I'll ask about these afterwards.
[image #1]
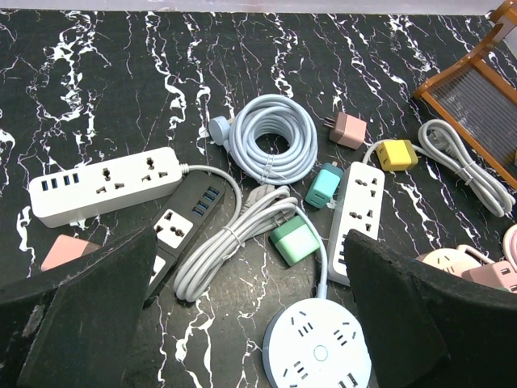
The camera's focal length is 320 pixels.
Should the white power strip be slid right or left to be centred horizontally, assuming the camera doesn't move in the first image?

right

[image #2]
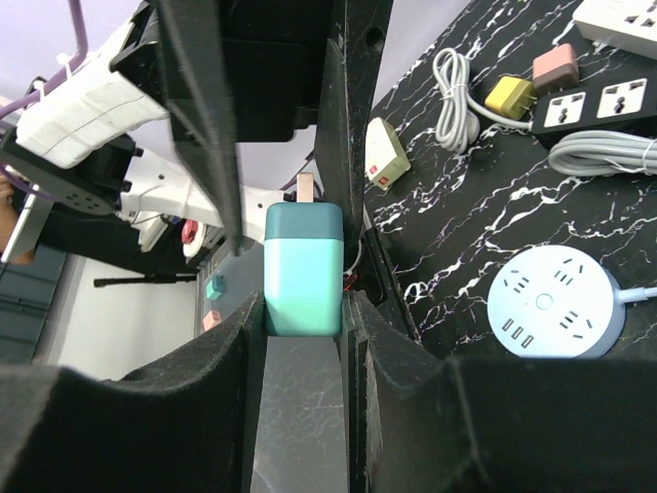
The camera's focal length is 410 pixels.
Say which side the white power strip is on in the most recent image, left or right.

right

